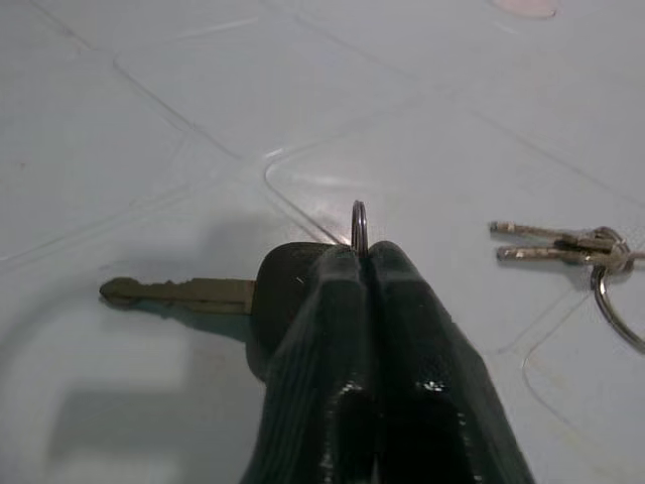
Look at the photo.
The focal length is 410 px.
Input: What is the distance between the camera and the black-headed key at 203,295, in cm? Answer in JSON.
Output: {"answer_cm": 12}
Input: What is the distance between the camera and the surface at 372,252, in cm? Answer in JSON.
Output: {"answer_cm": 10}
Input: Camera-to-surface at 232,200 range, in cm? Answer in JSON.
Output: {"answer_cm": 15}
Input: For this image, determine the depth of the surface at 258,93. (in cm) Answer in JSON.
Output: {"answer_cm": 19}
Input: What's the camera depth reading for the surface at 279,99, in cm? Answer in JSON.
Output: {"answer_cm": 19}
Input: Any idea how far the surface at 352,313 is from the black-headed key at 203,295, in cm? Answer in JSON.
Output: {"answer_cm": 7}
